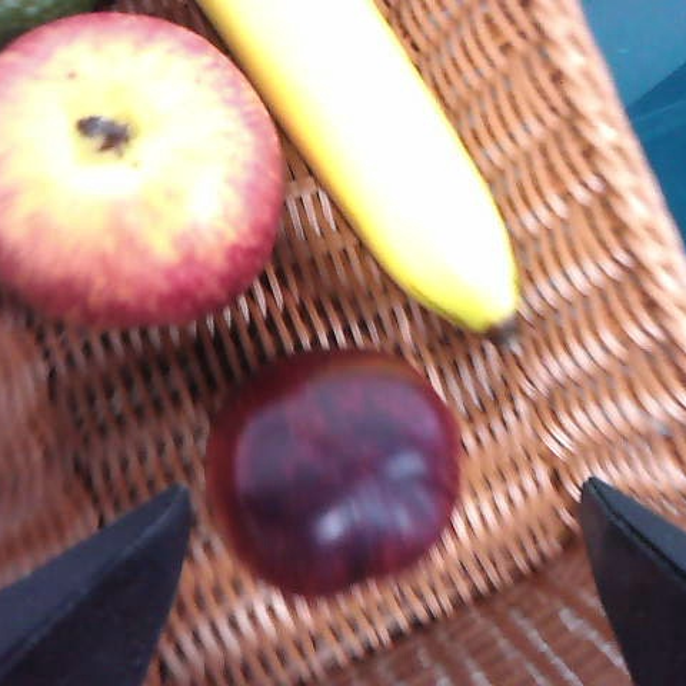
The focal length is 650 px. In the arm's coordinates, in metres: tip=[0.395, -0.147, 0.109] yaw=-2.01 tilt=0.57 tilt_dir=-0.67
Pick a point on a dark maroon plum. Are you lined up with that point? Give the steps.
Dark maroon plum: pixel (335, 472)
Going straight down, the gripper lands at: (384, 497)
Offset right in the image ≈ -0.010 m
Offset up in the image ≈ 0.005 m
Image right, in the arm's axes = (cos(yaw), sin(yaw)) = (cos(-2.01), sin(-2.01)) = (-0.425, -0.905)
Image up, in the arm's axes = (-sin(yaw), cos(yaw)) = (0.905, -0.425)
Move = offset right · image right + offset up · image up = -0.010 · (-0.425, -0.905) + 0.005 · (0.905, -0.425) = (0.009, 0.007) m
Target = tip + move = (0.395, -0.147) + (0.009, 0.007) = (0.404, -0.140) m
Distance to move = √(0.009² + 0.007²) = 0.011 m
Lined up (within 0.02 m)? 0.011 < 0.02, so yes
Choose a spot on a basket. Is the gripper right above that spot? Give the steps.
Basket: pixel (57, 425)
Going straight down, the gripper lands at: (384, 497)
Offset right in the image ≈ -0.083 m
Offset up in the image ≈ 0.019 m
Image right, in the arm's axes = (cos(yaw), sin(yaw)) = (cos(-2.01), sin(-2.01)) = (-0.425, -0.905)
Image up, in the arm's axes = (-sin(yaw), cos(yaw)) = (0.905, -0.425)
Move = offset right · image right + offset up · image up = -0.083 · (-0.425, -0.905) + 0.019 · (0.905, -0.425) = (0.052, 0.067) m
Target = tip + move = (0.395, -0.147) + (0.052, 0.067) = (0.447, -0.080) m
Distance to move = √(0.052² + 0.067²) = 0.085 m
Lined up (within 0.02 m)? 0.085 ≥ 0.02, so no
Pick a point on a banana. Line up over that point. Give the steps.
Banana: pixel (330, 70)
Going straight down, the gripper lands at: (384, 497)
Offset right in the image ≈ -0.012 m
Offset up in the image ≈ 0.105 m
Image right, in the arm's axes = (cos(yaw), sin(yaw)) = (cos(-2.01), sin(-2.01)) = (-0.425, -0.905)
Image up, in the arm's axes = (-sin(yaw), cos(yaw)) = (0.905, -0.425)
Move = offset right · image right + offset up · image up = -0.012 · (-0.425, -0.905) + 0.105 · (0.905, -0.425) = (0.100, -0.034) m
Target = tip + move = (0.395, -0.147) + (0.100, -0.034) = (0.495, -0.181) m
Distance to move = √(0.100² + (-0.034)²) = 0.106 m
Already lined up (within 0.02 m)? 0.106 ≥ 0.02, so no
